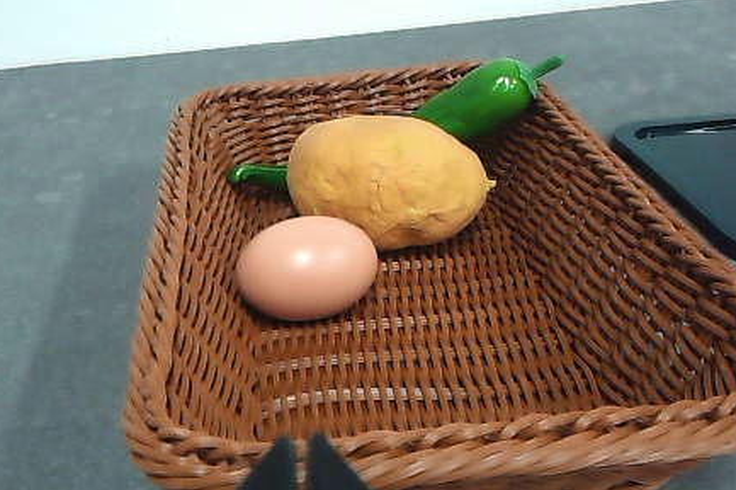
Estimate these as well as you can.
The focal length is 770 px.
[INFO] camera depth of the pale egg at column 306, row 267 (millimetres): 309
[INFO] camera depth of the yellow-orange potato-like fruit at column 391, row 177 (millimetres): 336
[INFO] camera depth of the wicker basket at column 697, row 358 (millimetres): 249
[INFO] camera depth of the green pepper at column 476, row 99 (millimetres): 387
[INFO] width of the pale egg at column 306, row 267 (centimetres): 5.8
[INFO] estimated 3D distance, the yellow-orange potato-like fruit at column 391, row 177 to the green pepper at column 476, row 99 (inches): 3.3
